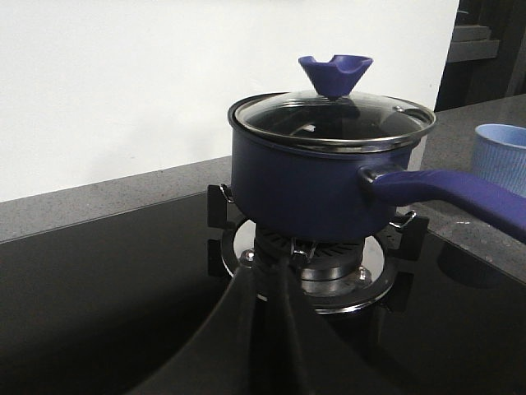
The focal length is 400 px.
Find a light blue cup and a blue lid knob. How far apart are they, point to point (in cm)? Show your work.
Light blue cup: pixel (502, 156), depth ≈ 46.3 cm
Blue lid knob: pixel (334, 72), depth ≈ 29.9 cm
Offset in the image plane ≈ 22.4 cm
Depth offset = 46.3 - 29.9 = 16.4 cm
Total distance = sqrt(offset in the image plane^2 + depth offset^2) = sqrt(22.4^2 + 16.4^2) = 27.8 cm
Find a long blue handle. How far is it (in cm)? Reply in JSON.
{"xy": [461, 194], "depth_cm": 22.7}
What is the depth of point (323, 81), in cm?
30.7
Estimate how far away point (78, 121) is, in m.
0.485
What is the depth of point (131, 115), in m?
0.519
